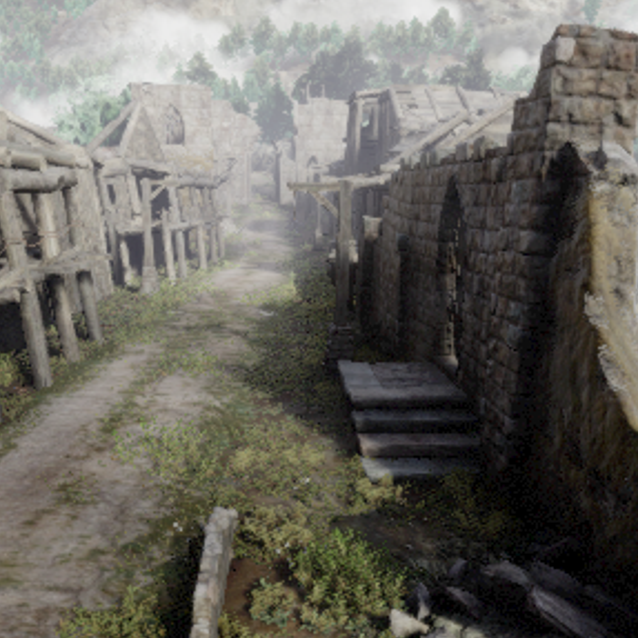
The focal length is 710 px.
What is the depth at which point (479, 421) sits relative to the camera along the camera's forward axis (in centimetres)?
1353

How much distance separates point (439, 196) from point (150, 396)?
7.91 meters

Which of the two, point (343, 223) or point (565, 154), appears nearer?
point (565, 154)

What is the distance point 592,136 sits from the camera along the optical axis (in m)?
10.3

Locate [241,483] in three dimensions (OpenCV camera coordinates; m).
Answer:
(-1.33, 2.85, 11.92)

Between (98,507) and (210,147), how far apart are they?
48.8m

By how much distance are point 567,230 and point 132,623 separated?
765 cm

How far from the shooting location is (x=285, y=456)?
41.5 feet

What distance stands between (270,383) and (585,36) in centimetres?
979

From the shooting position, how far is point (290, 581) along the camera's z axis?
916cm

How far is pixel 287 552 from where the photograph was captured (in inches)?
385

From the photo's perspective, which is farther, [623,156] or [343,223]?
[343,223]

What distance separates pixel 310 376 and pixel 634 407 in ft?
34.3

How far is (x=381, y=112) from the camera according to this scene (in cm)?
5322

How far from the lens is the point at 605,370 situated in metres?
8.90

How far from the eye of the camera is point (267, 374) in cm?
1821

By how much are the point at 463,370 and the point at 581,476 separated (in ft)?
18.5

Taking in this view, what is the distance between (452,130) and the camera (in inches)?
1538

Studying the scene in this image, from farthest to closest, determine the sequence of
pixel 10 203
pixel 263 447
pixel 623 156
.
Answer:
pixel 10 203
pixel 263 447
pixel 623 156

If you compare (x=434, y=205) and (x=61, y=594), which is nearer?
(x=61, y=594)

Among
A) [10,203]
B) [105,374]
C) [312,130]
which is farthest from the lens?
[312,130]

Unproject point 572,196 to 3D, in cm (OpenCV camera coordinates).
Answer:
(345, -161, 1002)

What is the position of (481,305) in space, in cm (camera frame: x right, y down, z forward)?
(308, -19, 1370)
